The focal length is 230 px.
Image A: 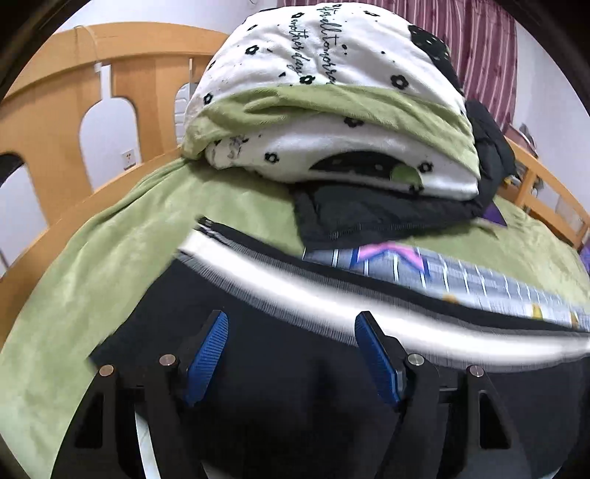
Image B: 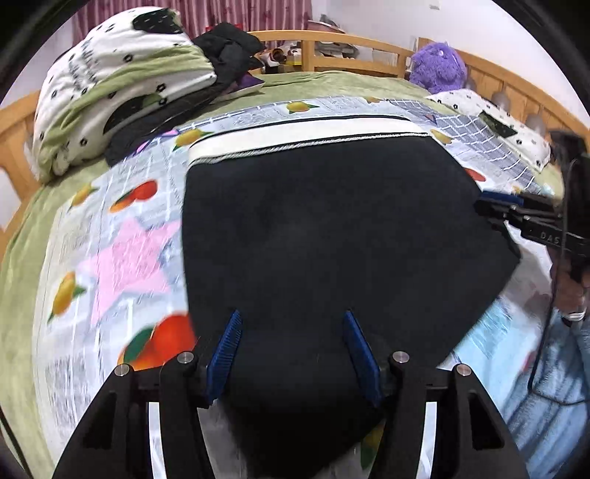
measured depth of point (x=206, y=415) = 4.4 inches.
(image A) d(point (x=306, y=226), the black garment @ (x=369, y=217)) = 3.7 inches.
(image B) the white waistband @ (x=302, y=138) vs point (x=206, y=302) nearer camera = Point (x=206, y=302).
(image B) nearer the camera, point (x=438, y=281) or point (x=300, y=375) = Point (x=300, y=375).
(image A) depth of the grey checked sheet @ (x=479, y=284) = 10.3 inches.
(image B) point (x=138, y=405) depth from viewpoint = 2.1 inches.
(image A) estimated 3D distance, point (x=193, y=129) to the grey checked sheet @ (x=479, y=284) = 23.1 inches.
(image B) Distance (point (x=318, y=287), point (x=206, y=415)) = 4.4 inches.
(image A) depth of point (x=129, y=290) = 8.6 inches.
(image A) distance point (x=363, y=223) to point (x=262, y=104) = 9.4 inches.
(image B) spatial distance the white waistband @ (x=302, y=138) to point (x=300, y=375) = 8.3 inches.
